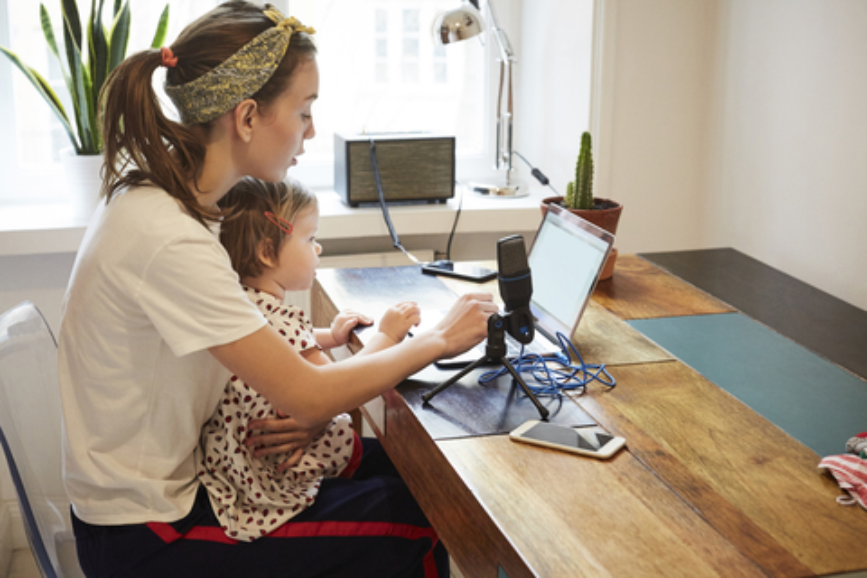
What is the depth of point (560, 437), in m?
1.09
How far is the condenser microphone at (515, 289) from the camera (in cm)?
128.6
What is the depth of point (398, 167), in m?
2.40
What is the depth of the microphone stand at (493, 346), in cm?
128.0
